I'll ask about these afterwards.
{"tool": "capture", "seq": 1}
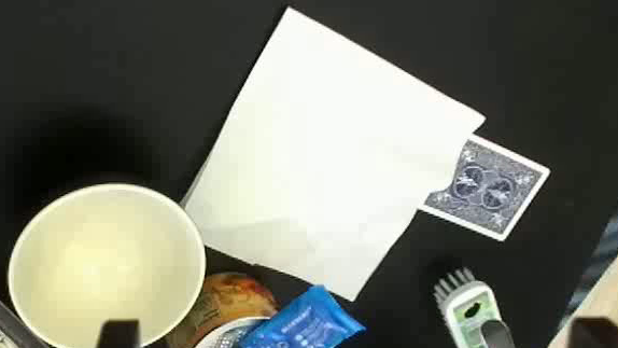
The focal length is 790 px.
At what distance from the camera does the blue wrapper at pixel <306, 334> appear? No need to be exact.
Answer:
Estimated at 0.51 meters.
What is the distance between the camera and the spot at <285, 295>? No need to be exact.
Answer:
0.58 meters, roughly.
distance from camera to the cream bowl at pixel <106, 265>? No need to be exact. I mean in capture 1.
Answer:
Looks like 0.47 meters.
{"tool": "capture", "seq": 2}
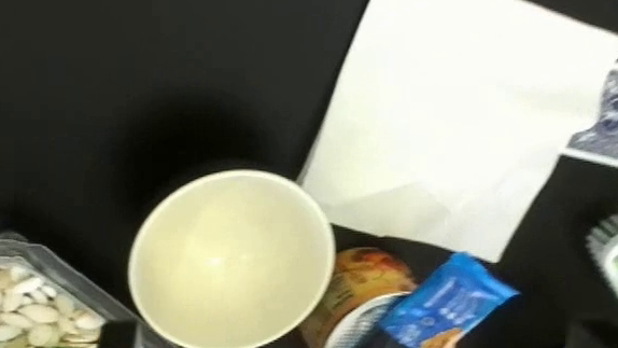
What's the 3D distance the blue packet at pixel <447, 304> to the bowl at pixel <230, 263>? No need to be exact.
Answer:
It comes to 0.13 meters.
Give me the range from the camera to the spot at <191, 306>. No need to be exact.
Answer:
It's roughly 0.44 meters from the lens.
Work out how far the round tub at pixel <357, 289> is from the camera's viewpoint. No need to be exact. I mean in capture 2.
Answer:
Close to 0.48 meters.
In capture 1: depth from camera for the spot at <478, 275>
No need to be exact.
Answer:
Close to 0.65 meters.
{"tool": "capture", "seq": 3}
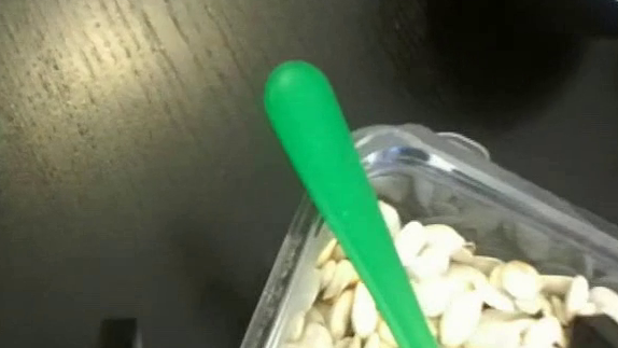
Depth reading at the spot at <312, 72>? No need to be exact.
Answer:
The camera is 0.23 meters from the spot at <312, 72>.
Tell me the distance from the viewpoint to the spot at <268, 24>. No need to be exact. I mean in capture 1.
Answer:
Maybe 0.50 meters.
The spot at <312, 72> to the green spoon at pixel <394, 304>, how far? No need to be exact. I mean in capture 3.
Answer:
Just about 0.07 meters.
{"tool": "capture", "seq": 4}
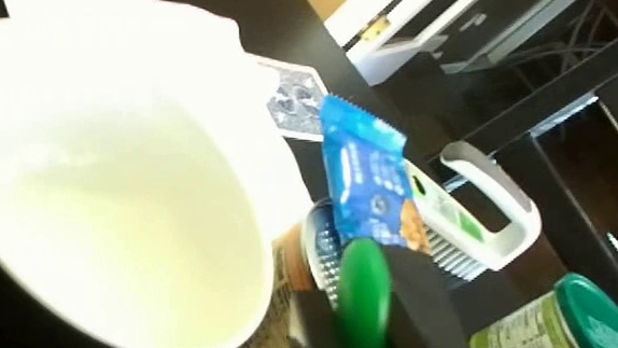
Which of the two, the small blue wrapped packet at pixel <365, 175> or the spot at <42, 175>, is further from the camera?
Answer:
Probably the small blue wrapped packet at pixel <365, 175>.
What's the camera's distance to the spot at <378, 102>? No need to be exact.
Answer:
The camera is 0.62 meters from the spot at <378, 102>.
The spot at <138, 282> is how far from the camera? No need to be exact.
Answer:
Estimated at 0.23 meters.
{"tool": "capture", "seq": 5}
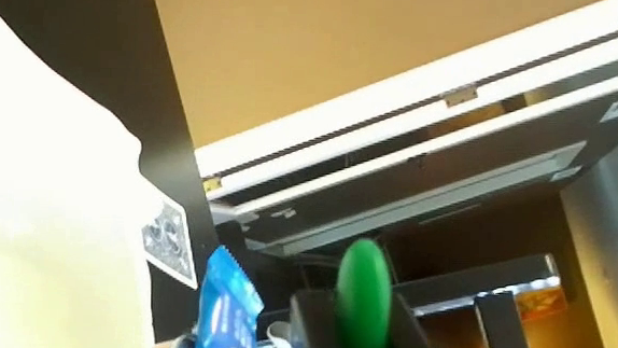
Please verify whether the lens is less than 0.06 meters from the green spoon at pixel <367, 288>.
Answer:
No
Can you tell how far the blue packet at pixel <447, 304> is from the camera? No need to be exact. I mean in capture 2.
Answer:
The blue packet at pixel <447, 304> sits about 0.48 meters away.
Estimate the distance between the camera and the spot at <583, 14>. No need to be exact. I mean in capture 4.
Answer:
I'd estimate 5.39 meters.
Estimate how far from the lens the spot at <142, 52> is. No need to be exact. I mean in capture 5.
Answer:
I'd say 0.61 meters.
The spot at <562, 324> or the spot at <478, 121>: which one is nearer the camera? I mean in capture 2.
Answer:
The spot at <478, 121>, it seems.
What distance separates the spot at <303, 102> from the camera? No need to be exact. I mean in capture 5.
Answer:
Looks like 2.38 meters.
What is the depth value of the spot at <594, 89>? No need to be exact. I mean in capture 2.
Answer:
Looks like 0.53 meters.
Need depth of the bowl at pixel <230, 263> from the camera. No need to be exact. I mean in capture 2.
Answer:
About 0.45 meters from the camera.
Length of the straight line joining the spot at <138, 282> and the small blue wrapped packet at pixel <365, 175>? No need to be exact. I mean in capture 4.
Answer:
It comes to 0.12 meters.
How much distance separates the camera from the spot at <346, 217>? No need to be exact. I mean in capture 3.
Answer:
0.23 meters.
